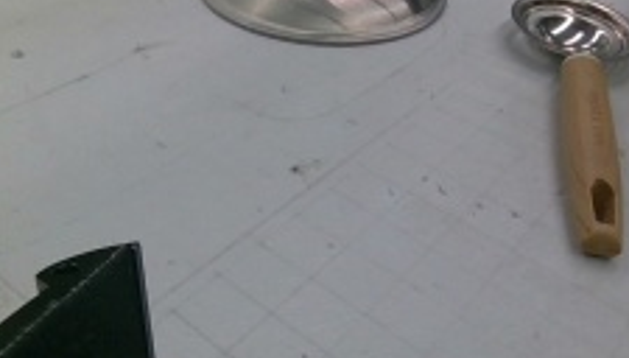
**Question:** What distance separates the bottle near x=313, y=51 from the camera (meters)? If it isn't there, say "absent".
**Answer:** absent

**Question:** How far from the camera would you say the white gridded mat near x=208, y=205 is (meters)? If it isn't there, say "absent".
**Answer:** Roughly 0.235 meters.

